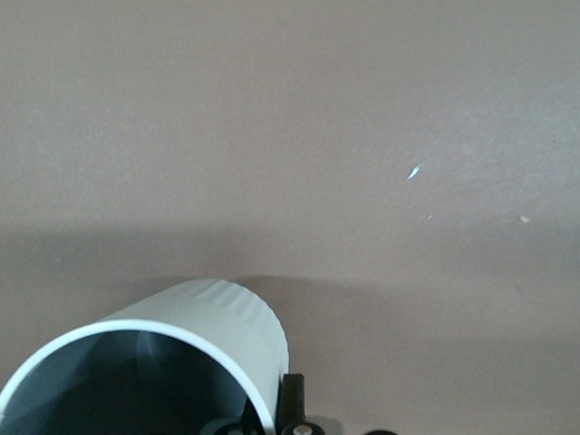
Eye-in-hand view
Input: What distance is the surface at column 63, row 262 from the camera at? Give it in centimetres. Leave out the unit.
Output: 24.0
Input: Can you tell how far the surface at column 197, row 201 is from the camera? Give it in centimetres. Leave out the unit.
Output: 23.4
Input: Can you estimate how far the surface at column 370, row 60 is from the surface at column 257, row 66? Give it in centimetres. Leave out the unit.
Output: 5.8
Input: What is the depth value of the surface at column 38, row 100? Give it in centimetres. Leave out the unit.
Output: 23.7
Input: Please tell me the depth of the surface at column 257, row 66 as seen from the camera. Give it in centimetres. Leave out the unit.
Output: 22.8
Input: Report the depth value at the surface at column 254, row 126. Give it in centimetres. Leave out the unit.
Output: 23.0
